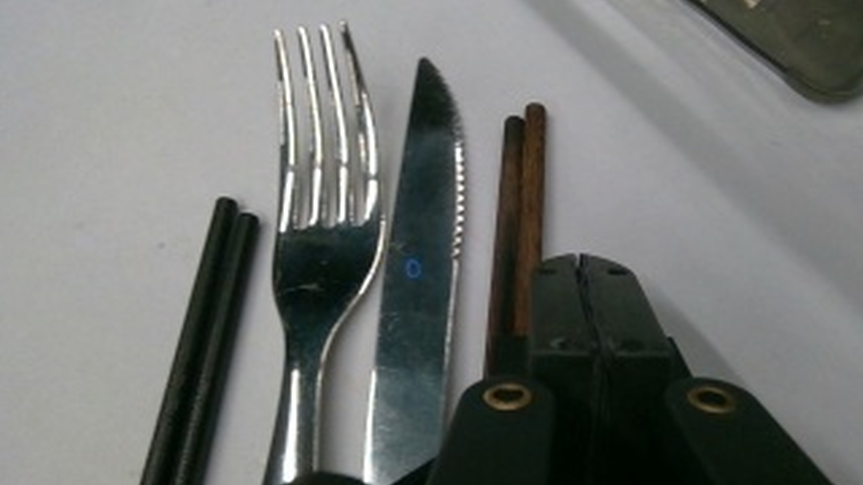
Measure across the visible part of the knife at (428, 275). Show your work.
Real size ~ 1.5 cm
Endpoints: (384, 271), (456, 279)
Size in pixels = sqrt((456 - 384)**2 + (279 - 271)**2) = 72 px
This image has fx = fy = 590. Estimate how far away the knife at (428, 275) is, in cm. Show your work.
Depth = focal length * real size / size in pixels = 590 * 1.5 / 72 = 12.3 cm
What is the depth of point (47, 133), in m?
0.147
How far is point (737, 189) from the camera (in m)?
0.121
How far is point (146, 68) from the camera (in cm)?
15.3
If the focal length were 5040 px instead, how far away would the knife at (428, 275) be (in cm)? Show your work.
Depth = focal length * real size / size in pixels = 5040 * 1.5 / 72 = 105.0 cm
